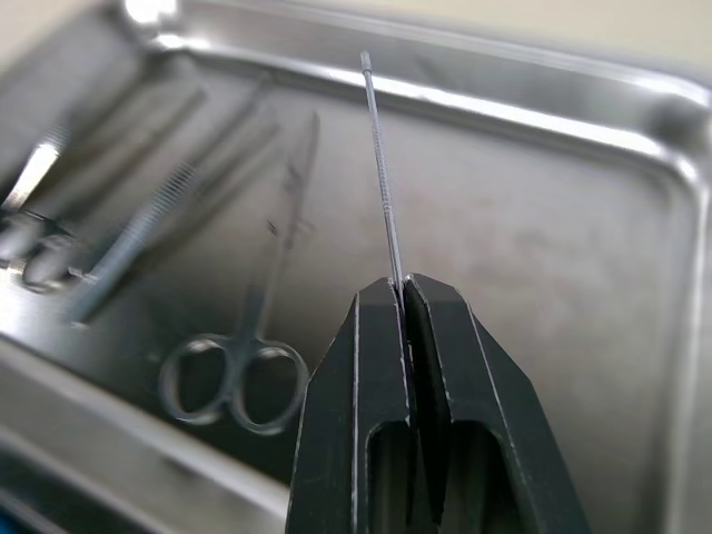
From the lens, the surface at x=634, y=326 is about 0.141 m away.
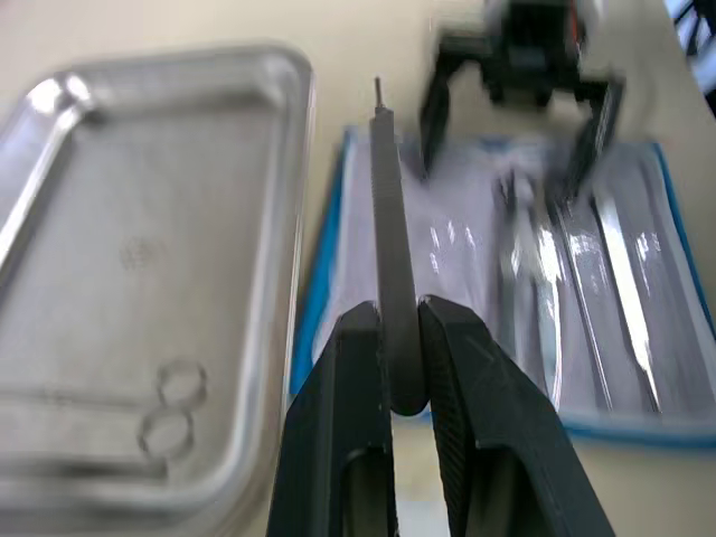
From the lens, the slim probe located at x=386, y=235 is about 0.110 m away.
